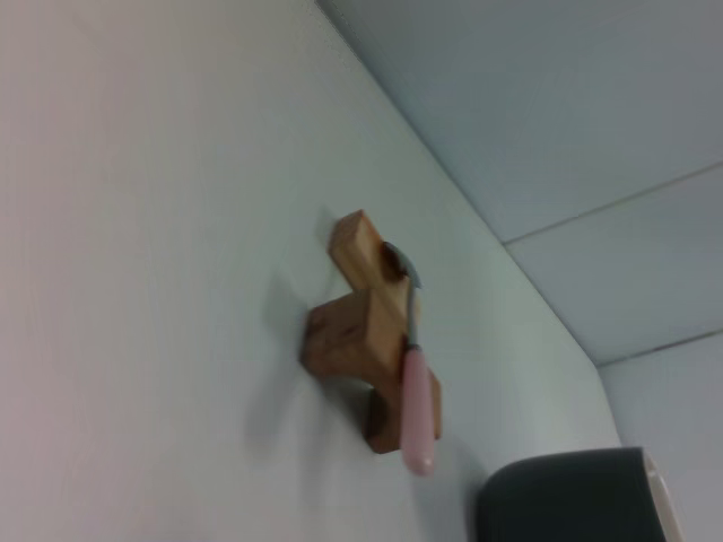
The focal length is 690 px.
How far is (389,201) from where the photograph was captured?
40.9cm

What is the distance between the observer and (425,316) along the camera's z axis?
0.393 meters

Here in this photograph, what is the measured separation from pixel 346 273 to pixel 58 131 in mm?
150

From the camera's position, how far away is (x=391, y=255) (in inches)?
12.71

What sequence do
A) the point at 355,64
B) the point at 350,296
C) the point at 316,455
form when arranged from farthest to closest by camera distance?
the point at 355,64, the point at 350,296, the point at 316,455

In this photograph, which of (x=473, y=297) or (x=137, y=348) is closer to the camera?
(x=137, y=348)

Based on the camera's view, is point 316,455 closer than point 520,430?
Yes

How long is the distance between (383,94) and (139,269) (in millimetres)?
327

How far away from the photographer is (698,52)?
1.622ft

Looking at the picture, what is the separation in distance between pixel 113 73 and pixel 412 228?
247 mm

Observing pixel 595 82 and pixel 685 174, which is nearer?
pixel 595 82

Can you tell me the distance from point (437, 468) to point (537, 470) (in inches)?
1.98

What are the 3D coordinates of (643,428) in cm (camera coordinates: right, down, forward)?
(37.7, 20.2, 90.5)

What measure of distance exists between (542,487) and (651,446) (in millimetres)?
648

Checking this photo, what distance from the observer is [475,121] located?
1.725 ft

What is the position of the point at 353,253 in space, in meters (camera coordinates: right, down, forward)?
(0.000, -0.009, 0.301)

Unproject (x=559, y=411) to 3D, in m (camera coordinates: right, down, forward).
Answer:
(0.188, 0.126, 0.631)

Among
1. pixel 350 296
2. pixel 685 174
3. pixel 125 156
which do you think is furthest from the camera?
pixel 685 174

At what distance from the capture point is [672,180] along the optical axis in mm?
616

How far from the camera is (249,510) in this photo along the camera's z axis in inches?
7.63

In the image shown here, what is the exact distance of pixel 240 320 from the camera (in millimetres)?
224

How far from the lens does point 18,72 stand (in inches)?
6.97

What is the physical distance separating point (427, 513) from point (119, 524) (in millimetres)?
174
